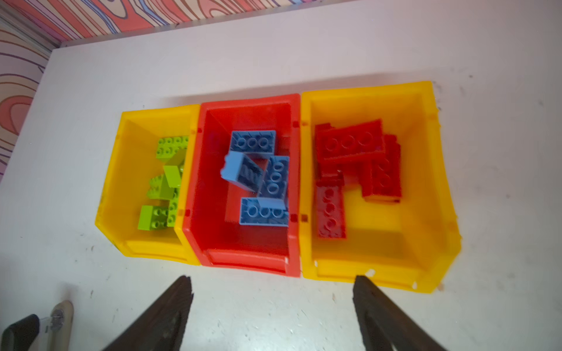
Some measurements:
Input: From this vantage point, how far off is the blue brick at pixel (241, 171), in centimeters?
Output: 22.8 cm
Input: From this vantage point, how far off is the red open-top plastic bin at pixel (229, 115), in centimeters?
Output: 24.0 cm
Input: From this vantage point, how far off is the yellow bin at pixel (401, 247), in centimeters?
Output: 21.8 cm
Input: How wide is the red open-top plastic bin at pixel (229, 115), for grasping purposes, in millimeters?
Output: 117 mm
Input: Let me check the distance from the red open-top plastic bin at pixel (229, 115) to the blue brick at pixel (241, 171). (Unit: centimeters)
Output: 6.7 cm
